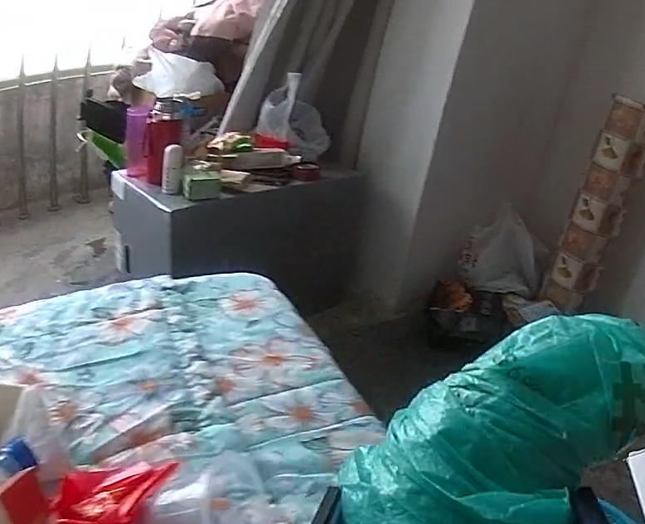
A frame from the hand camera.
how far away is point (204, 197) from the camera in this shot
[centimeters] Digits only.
106.0

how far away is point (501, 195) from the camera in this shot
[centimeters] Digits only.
154.4

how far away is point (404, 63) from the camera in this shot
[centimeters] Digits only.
130.9

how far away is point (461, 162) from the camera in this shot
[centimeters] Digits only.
136.7

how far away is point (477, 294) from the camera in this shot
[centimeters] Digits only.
137.7

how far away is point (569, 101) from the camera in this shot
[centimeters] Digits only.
151.5

